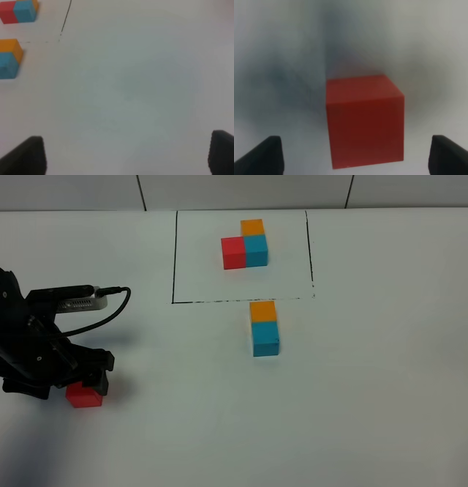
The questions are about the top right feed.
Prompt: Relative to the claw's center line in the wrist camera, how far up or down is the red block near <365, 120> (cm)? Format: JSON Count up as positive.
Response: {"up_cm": 1.6}

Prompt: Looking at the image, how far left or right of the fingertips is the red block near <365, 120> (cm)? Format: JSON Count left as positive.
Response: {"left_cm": -0.3}

